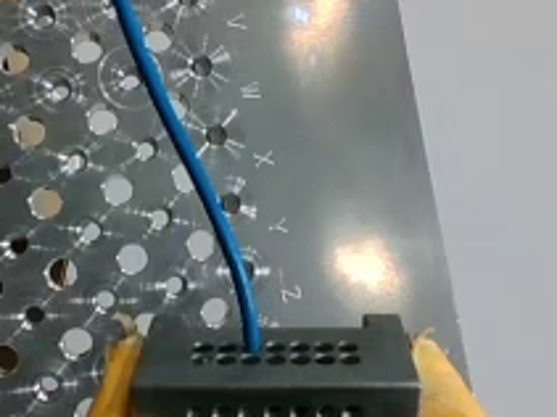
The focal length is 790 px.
> please estimate depth for the surface at (x=539, y=162)
That's 257 mm.
> Could you estimate how far the surface at (x=370, y=267) is from the camera?
Depth: 237 mm.
> Measure how far the surface at (x=75, y=109) and the surface at (x=529, y=212) are from each other.
Looks like 144 mm.
> distance camera the surface at (x=125, y=162)
I'd estimate 224 mm.
> What's the camera depth reading for the surface at (x=75, y=109)?
Its depth is about 221 mm.
> Tell me if the surface at (x=529, y=212) is nearer to the camera than 130 mm.
No
> How far away from the viewer does the surface at (x=484, y=106) sit?
Roughly 253 mm.
> What depth would a depth sensor at the camera report for the surface at (x=249, y=22)?
Roughly 233 mm from the viewpoint.
